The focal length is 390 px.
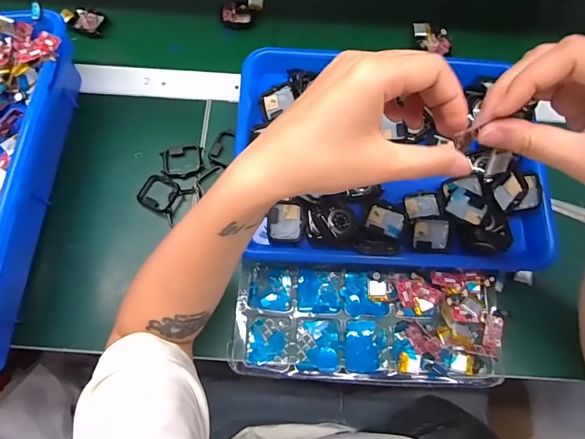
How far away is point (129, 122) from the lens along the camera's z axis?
18.61 inches

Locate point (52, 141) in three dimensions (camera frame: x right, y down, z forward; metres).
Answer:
(-0.256, -0.083, 0.419)

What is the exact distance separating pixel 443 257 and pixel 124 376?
30.8 centimetres

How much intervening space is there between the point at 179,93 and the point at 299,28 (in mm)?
188

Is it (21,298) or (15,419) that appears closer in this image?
(21,298)

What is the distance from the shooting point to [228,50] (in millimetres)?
517

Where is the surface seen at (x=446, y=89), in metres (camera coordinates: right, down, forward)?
(0.085, -0.072, 0.218)

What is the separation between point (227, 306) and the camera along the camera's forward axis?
39.2 cm

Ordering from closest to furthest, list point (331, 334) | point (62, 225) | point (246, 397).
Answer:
point (331, 334), point (62, 225), point (246, 397)

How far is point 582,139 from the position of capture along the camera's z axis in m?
0.207

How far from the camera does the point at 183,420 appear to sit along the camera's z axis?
257mm

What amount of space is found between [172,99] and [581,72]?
1.339 feet

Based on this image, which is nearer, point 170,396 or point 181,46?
point 170,396

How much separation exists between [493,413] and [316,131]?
35.31 inches

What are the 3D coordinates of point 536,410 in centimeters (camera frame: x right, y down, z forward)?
(45.7, 35.7, 73.4)

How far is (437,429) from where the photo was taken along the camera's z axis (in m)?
0.453

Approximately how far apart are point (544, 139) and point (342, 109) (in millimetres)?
113

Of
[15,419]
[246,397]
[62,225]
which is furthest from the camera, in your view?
[15,419]

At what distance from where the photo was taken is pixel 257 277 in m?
0.414

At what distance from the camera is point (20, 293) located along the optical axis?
398 mm

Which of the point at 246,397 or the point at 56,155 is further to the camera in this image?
the point at 246,397

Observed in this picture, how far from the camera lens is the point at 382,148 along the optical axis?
0.700ft

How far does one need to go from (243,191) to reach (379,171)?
0.079 metres
